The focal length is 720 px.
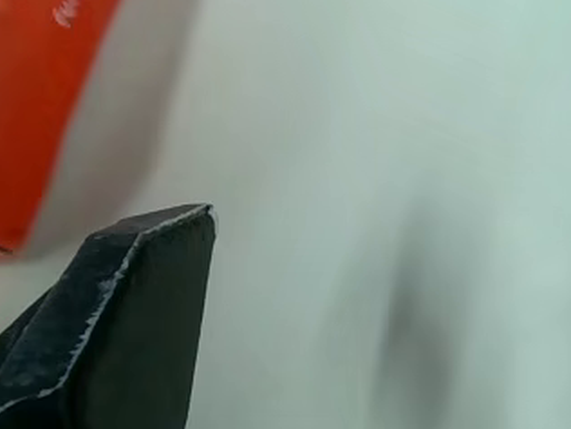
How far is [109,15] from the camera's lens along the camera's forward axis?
0.236 meters

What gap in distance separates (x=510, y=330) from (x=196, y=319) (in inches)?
3.19

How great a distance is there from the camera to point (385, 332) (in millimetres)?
155

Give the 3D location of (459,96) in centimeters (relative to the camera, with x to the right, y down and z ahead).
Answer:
(4.7, -3.2, 18.8)

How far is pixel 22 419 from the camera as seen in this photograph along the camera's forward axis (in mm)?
61

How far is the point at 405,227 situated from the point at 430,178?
0.015 m

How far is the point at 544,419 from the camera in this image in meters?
0.136

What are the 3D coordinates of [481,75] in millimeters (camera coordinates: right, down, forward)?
(54, -38, 190)

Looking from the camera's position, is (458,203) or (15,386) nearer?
(15,386)

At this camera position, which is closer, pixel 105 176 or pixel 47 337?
pixel 47 337

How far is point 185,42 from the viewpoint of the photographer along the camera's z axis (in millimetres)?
224

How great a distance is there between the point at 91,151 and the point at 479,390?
0.125 metres

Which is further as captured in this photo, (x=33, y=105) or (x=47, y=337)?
(x=33, y=105)

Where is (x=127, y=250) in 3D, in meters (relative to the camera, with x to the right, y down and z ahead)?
(-0.016, 0.004, 0.076)

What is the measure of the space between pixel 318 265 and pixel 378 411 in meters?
0.038

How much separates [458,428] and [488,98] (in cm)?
8.8

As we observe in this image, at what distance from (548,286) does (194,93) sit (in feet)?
0.376

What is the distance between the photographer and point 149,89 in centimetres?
21.6

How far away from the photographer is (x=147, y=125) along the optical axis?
0.208 m

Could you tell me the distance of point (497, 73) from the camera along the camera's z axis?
189 mm

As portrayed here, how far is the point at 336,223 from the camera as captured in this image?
17.4 centimetres
